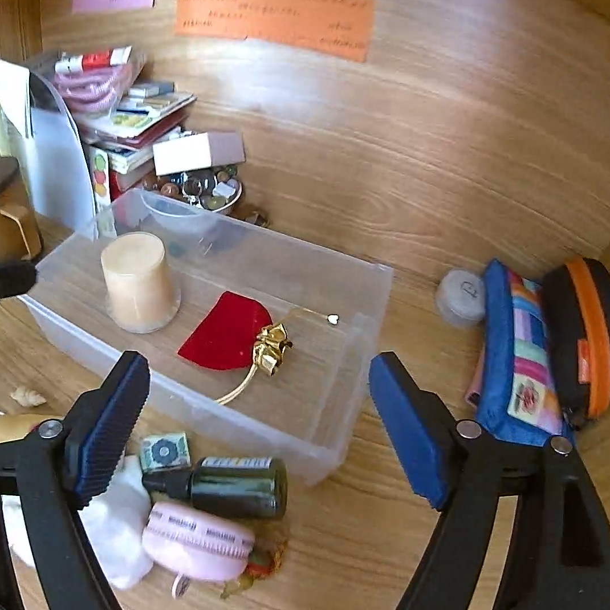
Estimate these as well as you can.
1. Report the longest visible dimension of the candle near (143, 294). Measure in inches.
3.3
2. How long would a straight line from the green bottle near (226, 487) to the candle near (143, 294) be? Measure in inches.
6.3
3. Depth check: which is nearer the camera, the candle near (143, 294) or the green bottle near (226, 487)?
green bottle
